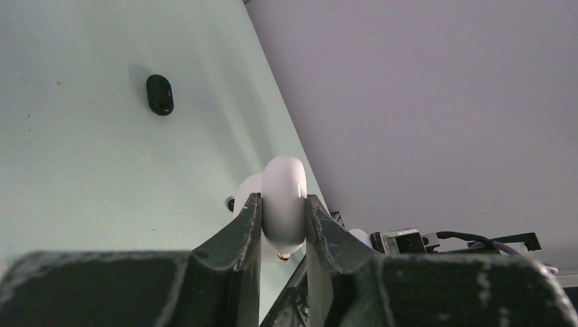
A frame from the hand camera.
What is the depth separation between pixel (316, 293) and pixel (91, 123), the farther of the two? 269 mm
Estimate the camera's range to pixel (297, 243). 142 mm
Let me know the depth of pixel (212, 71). 611 mm
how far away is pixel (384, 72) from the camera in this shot 782 mm
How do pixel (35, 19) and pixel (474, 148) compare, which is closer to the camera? Pixel (35, 19)
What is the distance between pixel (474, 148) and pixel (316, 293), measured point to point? 809 mm
